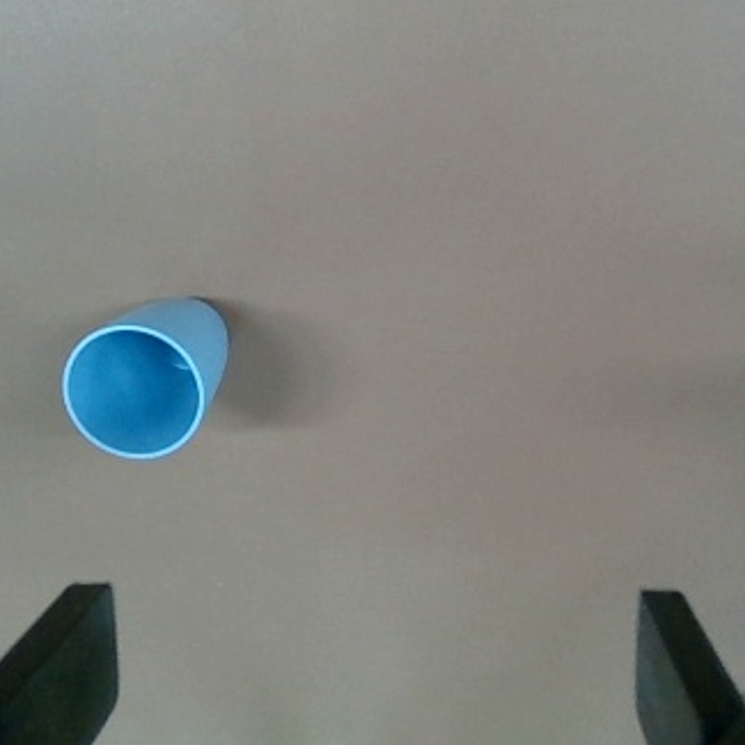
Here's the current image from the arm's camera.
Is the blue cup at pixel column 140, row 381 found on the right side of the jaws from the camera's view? No
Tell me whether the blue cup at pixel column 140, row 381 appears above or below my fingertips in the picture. Above
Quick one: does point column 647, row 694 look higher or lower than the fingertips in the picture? Lower
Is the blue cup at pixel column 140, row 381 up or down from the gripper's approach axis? Down
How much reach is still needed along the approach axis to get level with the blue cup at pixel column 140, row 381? About 38.8cm
